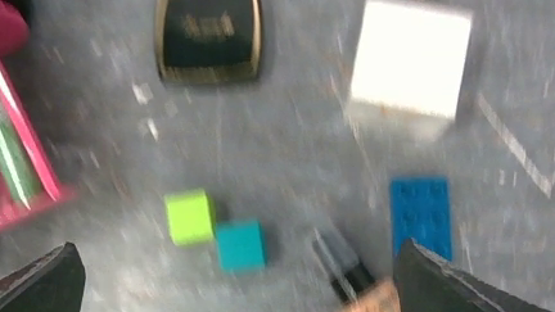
Is the black compact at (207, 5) down or up from the blue brick at (418, 198) as it appears in the image?
Options: down | up
up
Must the blue brick at (418, 198) go left or right to be in the horizontal centre of the picture?
Options: right | left
left
Which way across the photo must the black compact be dragged so that it reaches the blue brick at (418, 198)? Answer right or left.
Options: right | left
right
Does moving the gripper forward 2 inches result in the fingertips passing the blue brick at (418, 198)?
Options: No | Yes
No
